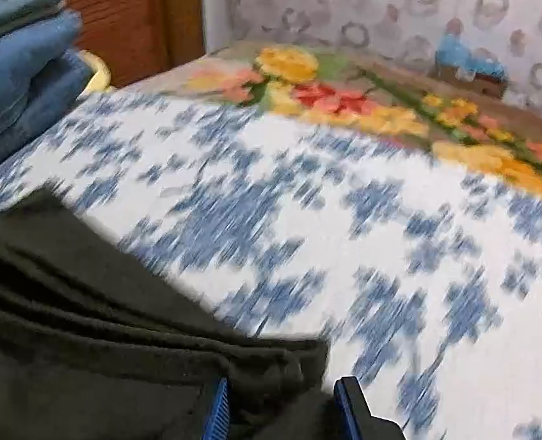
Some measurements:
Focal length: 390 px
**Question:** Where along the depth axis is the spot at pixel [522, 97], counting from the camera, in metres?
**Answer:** ~1.51 metres.

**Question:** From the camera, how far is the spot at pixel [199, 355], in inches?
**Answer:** ~5 inches.

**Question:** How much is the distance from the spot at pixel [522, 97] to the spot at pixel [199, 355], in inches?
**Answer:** ~75 inches.

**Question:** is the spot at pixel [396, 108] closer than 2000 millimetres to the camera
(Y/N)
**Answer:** Y.

